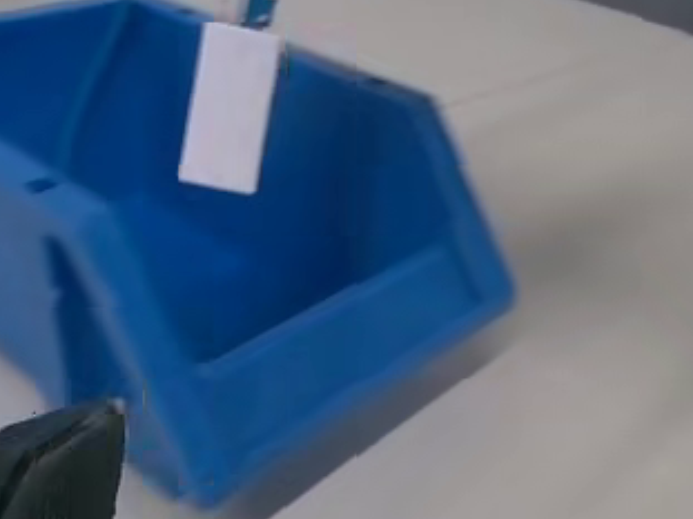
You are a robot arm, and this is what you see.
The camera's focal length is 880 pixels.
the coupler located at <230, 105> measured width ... 0.7 inches
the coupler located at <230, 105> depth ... 7.5 inches
